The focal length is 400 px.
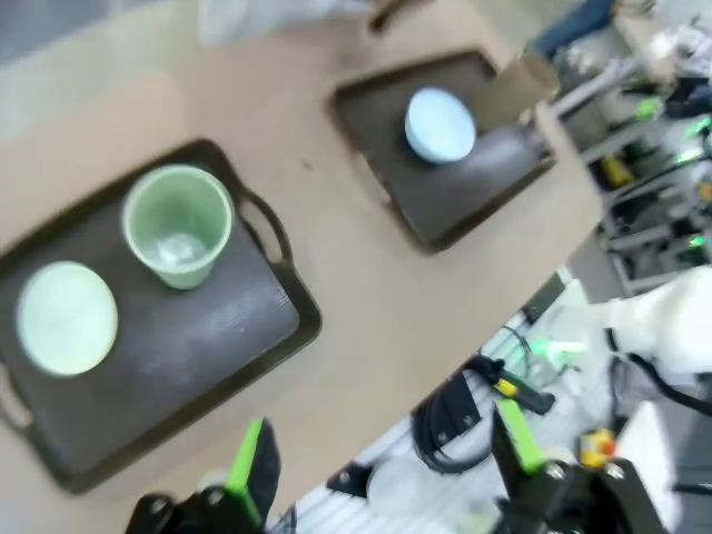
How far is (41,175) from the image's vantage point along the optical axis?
0.395 metres

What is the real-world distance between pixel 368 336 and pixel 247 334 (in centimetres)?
15.8

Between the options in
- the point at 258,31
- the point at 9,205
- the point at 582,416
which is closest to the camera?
the point at 9,205

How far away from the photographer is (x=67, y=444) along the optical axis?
0.355m

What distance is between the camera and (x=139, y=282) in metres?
0.424

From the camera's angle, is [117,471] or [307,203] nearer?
[117,471]

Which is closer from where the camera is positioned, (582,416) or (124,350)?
(124,350)

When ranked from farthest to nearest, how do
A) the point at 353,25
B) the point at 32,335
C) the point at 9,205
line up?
the point at 353,25, the point at 9,205, the point at 32,335

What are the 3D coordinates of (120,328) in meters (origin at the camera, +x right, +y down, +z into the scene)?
(-0.270, 0.064, 0.407)

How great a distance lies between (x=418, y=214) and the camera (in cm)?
58.5

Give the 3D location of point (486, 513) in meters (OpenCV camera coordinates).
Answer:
(0.269, 0.494, 0.700)

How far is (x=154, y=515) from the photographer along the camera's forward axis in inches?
3.04

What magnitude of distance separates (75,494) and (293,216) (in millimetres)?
443

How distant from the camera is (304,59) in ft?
1.866

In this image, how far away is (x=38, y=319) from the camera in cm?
34.5

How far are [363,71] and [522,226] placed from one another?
1.245 ft

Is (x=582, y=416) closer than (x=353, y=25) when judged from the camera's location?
No

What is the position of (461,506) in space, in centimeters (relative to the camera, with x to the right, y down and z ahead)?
(20.6, 45.6, 68.1)

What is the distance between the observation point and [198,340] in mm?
439

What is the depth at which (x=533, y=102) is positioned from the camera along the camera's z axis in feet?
1.809

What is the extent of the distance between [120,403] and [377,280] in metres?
0.362

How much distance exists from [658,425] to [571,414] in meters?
0.355

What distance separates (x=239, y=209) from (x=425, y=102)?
1.037ft
